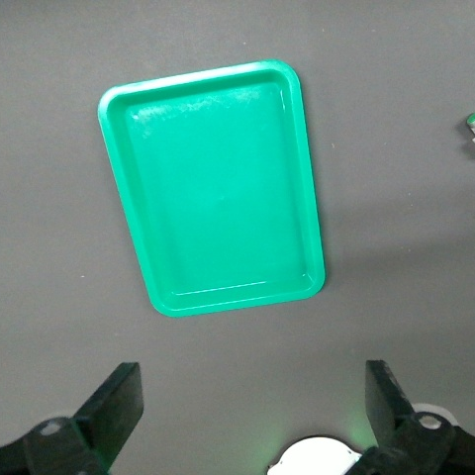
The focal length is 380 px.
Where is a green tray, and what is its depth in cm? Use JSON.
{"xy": [209, 147], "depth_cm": 53.1}
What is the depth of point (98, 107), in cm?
51.2
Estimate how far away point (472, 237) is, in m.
0.576
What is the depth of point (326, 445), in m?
0.674
